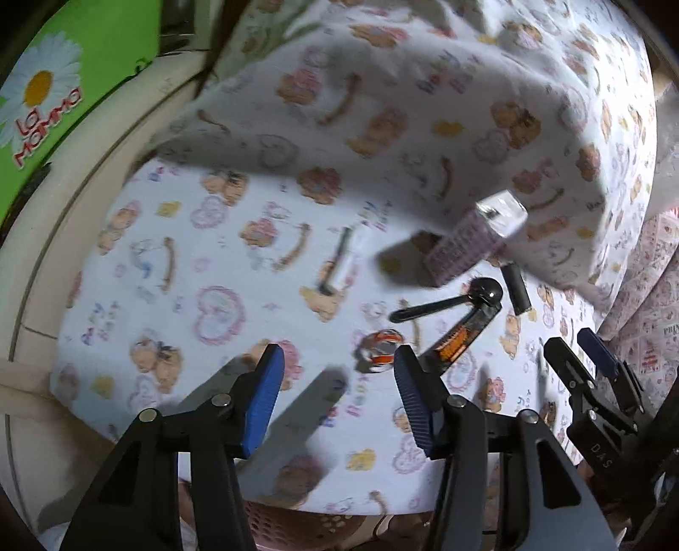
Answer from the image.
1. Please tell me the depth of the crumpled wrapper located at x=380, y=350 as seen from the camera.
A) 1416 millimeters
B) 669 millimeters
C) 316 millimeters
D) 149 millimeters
D
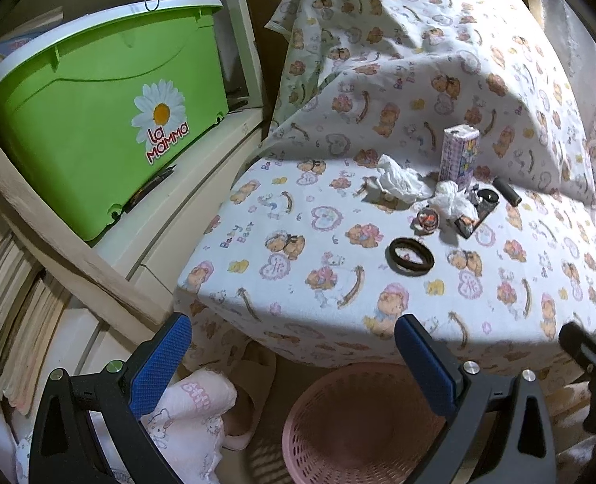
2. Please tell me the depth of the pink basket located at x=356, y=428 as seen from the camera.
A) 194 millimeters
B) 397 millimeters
B
